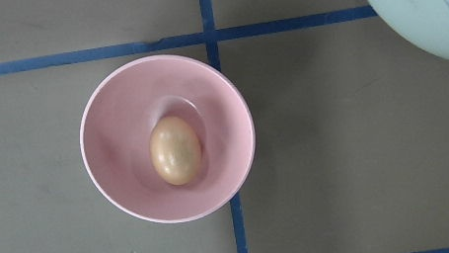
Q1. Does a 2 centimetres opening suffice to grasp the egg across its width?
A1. No.

